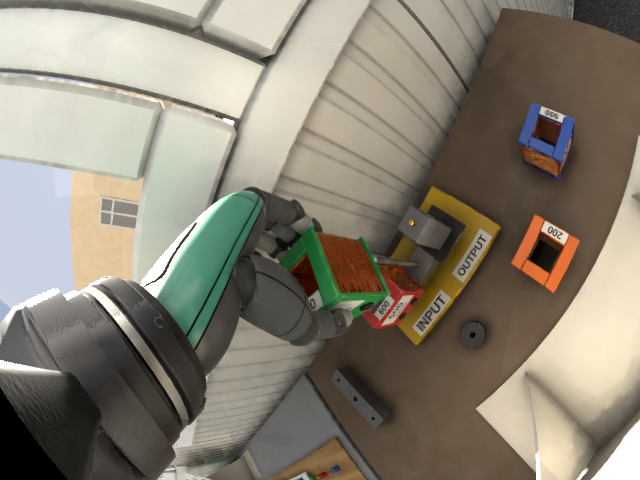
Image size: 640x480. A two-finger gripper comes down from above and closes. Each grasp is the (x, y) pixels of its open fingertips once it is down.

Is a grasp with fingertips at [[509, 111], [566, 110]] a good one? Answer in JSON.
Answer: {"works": false, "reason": "slips"}

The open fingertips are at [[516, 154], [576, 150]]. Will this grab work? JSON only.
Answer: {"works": true}

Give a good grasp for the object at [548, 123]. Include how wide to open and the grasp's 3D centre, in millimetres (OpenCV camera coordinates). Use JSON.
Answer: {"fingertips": [[517, 154], [575, 130]], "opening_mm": 90, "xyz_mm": [268, -116, 193]}

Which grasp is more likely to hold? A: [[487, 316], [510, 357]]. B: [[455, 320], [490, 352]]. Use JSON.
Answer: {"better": "B", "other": "slips"}

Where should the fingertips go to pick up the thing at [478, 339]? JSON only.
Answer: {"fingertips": [[463, 316], [485, 349]]}

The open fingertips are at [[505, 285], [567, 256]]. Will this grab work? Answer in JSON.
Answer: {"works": false, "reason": "finger_hits_object"}

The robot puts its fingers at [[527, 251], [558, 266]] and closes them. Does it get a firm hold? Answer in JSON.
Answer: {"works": false, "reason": "too_narrow"}

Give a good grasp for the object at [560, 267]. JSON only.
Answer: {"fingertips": [[516, 238], [572, 272]]}

